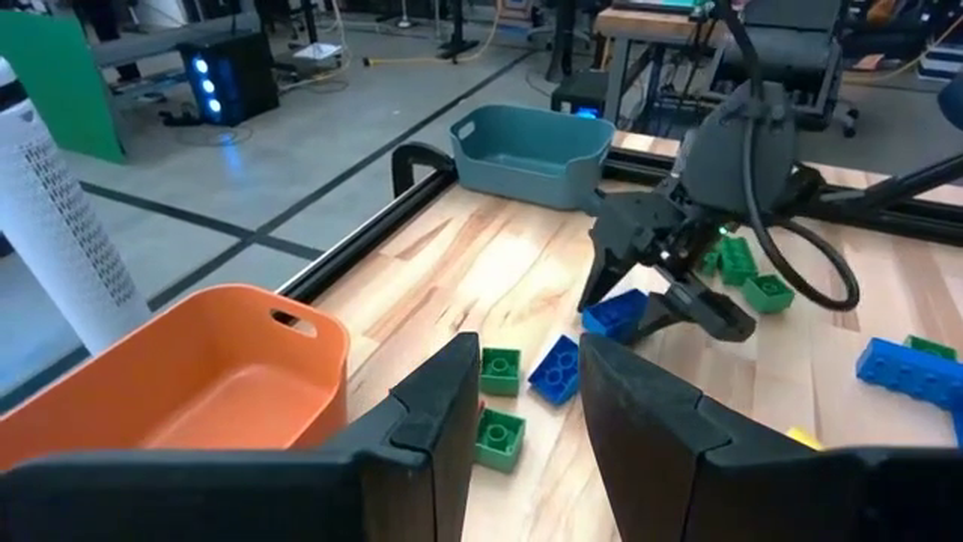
**Dragging the orange bin near <221, 378> to the right in the image: toward the centre or away from the centre?
[a] toward the centre [b] away from the centre**
[a]

**Is the list [the blue block near <610, 318>, the blue brick near <914, 374>] already sorted by image x from largest to smallest, with x growing rightward?
[a] no [b] yes**
[a]

**If the robot clears objects from right to left in the image, which does it pick first, the blue block near <610, 318> or the blue brick near <914, 374>?
[a] the blue brick [b] the blue block**
[a]

